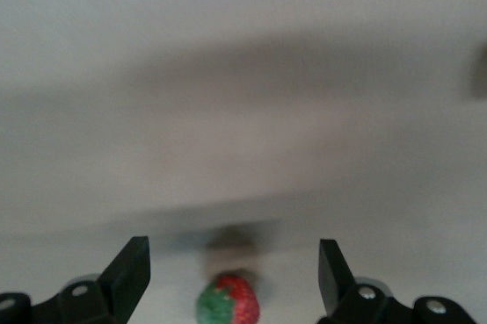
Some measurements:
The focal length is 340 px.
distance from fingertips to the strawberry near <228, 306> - 0.030 m.
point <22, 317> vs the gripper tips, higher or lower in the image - Lower.
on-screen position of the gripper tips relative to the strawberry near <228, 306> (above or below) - Above.
